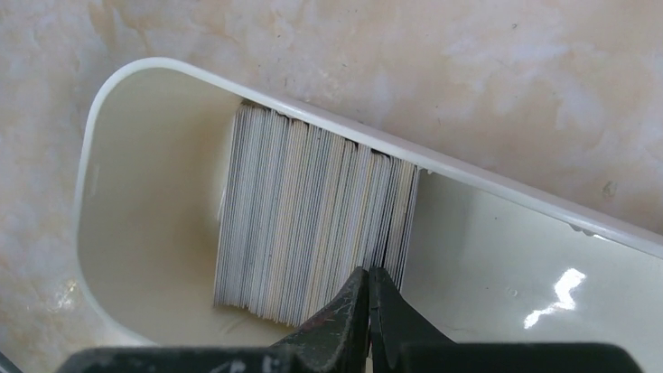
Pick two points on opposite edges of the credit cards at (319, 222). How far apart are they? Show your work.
Real size ≈ 7.5 cm
Edge pixels: (222, 206), (408, 237)
Apparent size = sqrt((408 - 222)^2 + (237 - 206)^2) = 189 px
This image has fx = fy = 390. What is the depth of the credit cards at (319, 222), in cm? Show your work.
Depth = focal length * real size / apparent size = 390 * 7.5 / 189 = 15.5 cm
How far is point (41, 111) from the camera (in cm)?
23.7
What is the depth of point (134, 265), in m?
0.16
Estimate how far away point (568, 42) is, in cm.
16.6
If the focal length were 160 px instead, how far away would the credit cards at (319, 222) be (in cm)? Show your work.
Depth = focal length * real size / apparent size = 160 * 7.5 / 189 = 6.3 cm
